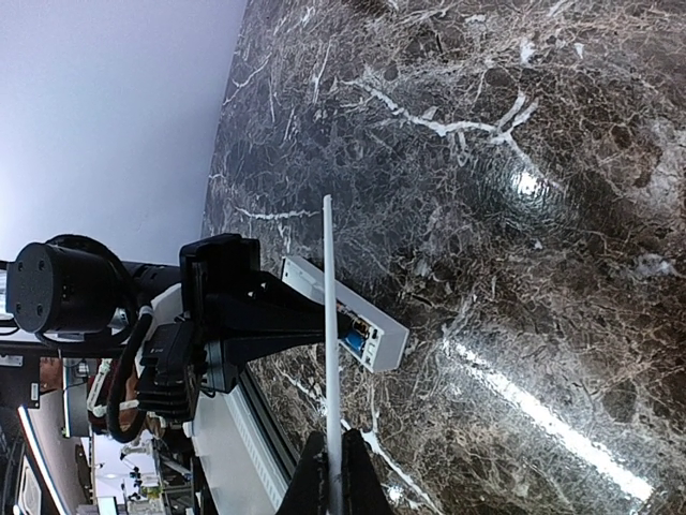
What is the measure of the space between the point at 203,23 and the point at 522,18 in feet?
2.532

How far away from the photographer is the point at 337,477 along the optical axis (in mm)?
77

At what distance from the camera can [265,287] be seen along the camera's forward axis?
25.0cm

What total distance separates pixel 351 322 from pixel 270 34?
0.478 meters

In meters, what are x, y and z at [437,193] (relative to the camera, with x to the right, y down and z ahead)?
(0.061, -0.038, 0.206)

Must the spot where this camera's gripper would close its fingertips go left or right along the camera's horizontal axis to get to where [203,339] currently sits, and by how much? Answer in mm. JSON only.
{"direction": "left", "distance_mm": 74}

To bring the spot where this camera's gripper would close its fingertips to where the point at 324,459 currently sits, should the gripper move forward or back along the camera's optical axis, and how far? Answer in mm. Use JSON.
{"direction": "back", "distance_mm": 17}

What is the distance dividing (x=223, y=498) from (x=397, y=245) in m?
0.705

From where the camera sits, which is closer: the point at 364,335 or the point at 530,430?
the point at 530,430

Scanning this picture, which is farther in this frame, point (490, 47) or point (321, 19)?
point (321, 19)

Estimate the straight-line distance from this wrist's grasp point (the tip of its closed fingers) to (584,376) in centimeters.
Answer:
11.0

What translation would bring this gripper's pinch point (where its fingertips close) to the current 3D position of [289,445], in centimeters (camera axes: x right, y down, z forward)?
(-4.7, 15.3, 27.1)

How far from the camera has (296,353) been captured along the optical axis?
357mm

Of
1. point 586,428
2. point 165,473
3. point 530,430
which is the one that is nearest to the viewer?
point 586,428

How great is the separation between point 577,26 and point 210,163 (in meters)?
0.793

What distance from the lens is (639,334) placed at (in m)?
0.106

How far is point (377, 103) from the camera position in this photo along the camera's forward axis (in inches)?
10.16

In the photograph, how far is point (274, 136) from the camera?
1.421ft

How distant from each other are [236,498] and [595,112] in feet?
2.336

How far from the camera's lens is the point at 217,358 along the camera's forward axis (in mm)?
213

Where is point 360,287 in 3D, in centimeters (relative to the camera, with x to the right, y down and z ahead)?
(2.0, 2.1, 26.9)

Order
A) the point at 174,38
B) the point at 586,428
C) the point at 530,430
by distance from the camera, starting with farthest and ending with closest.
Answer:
the point at 174,38, the point at 530,430, the point at 586,428

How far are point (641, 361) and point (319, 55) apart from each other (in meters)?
0.373

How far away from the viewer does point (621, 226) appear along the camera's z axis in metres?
0.115

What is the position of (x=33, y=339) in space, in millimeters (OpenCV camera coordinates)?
(-781, 212, 722)

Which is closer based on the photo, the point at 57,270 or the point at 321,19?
the point at 57,270

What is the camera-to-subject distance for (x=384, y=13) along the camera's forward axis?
25.2cm
